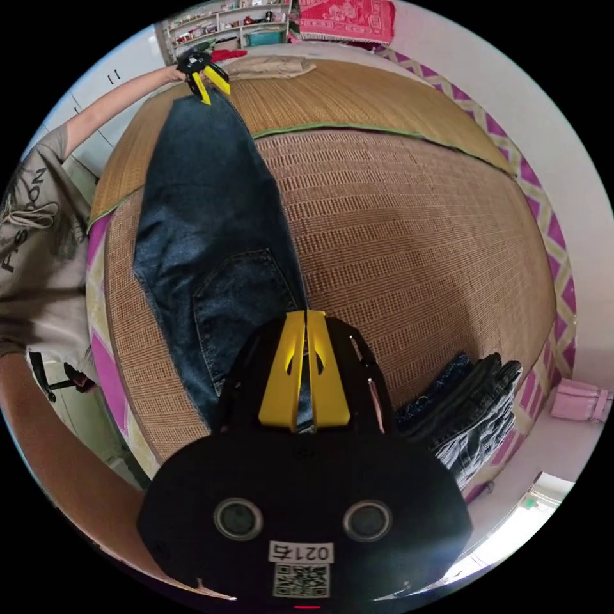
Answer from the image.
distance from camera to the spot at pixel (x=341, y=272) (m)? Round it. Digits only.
0.28
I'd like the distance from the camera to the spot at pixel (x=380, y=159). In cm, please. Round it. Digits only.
30
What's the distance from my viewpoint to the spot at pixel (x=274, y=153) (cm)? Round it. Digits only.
27
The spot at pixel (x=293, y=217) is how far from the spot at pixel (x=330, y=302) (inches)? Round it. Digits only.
6
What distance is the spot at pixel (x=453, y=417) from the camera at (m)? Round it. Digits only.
0.20
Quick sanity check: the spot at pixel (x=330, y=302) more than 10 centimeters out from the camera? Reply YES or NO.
YES
